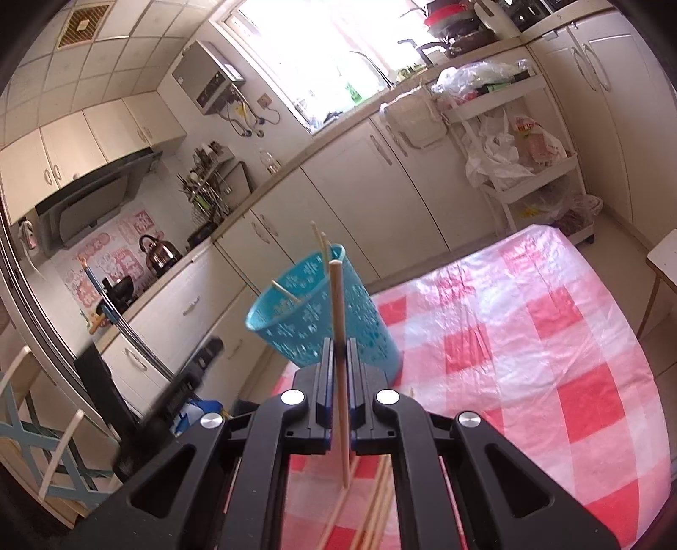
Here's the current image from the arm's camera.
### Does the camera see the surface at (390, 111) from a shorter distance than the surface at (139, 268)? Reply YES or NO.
YES

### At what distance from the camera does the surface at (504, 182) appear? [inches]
24.8 inches

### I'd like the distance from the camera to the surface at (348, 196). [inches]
42.7 inches

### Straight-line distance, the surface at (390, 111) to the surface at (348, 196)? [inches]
17.2 inches

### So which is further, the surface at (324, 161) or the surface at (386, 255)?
the surface at (386, 255)

